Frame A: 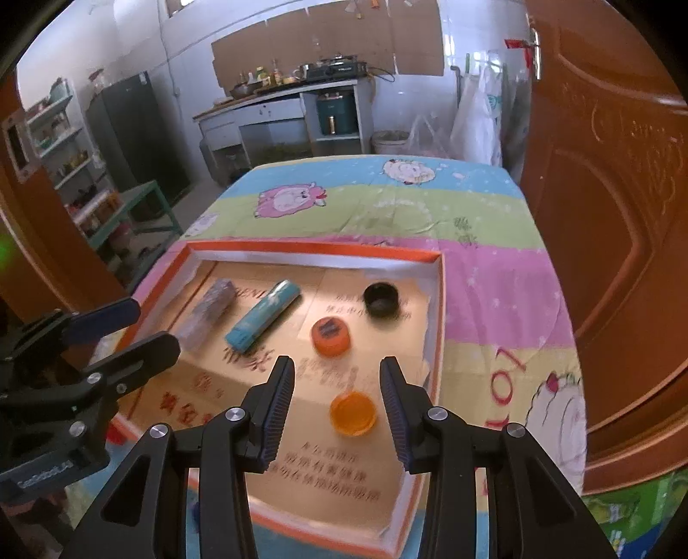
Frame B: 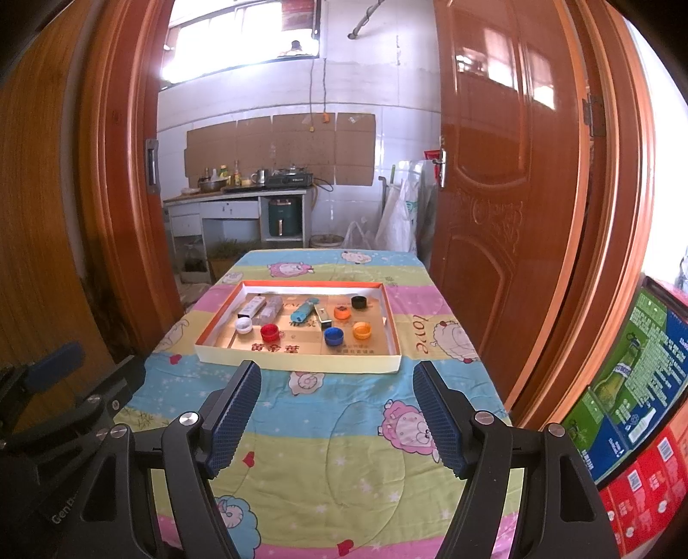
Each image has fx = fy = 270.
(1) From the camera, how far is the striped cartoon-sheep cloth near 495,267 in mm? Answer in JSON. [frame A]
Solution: {"result_mm": 239}
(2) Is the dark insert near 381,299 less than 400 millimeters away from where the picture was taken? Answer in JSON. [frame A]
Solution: {"result": true}
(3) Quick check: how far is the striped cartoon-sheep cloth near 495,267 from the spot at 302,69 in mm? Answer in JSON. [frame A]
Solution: {"result_mm": 2002}
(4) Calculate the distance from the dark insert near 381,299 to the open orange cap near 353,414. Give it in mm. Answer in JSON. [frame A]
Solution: {"result_mm": 95}
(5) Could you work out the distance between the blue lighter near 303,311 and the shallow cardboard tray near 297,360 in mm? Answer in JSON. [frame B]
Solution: {"result_mm": 136}
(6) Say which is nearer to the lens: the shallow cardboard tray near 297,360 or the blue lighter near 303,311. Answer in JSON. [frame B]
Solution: {"result": "shallow cardboard tray"}
